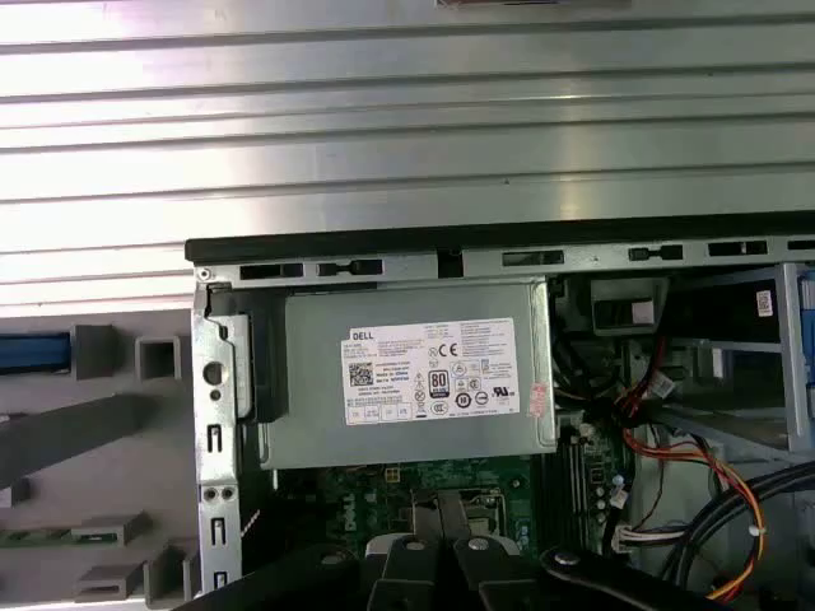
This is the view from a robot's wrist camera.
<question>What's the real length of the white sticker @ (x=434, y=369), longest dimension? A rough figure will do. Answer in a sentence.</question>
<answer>I make the white sticker @ (x=434, y=369) about 8 cm.</answer>
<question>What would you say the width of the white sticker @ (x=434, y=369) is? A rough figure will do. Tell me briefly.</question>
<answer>roughly 4 cm</answer>
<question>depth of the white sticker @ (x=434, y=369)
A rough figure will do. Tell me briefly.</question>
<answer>Close to 22 cm.</answer>
